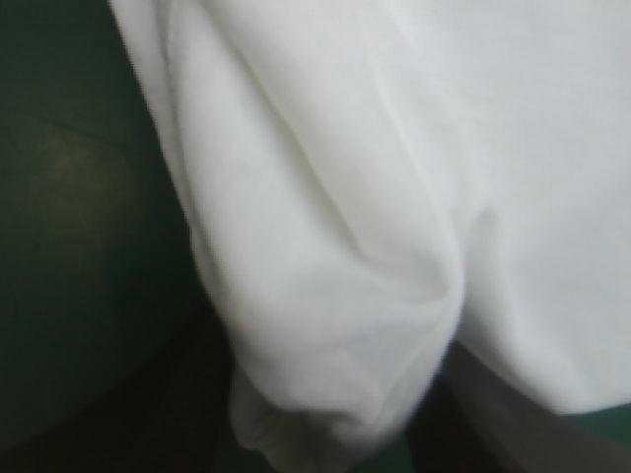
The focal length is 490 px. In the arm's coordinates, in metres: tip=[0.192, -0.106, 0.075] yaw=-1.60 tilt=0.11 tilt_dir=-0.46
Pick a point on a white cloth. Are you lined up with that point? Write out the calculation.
White cloth: at (329, 112)
Going straight down, the gripper lands at: (317, 340)
Offset right in the image ≈ 0.003 m
Offset up in the image ≈ 0.055 m
Image right, in the arm's axes = (cos(yaw), sin(yaw)) = (cos(-1.60), sin(-1.60)) = (-0.029, -1.000)
Image up, in the arm's axes = (-sin(yaw), cos(yaw)) = (1.000, -0.029)
Move = offset right · image right + offset up · image up = 0.003 · (-0.029, -1.000) + 0.055 · (1.000, -0.029) = (0.055, -0.005) m
Goal = tip + move = (0.192, -0.106) + (0.055, -0.005) = (0.247, -0.111) m
Distance to move = √(0.055² + (-0.005)²) = 0.055 m
Lined up (within 0.02 m)? 0.055 ≥ 0.02, so no
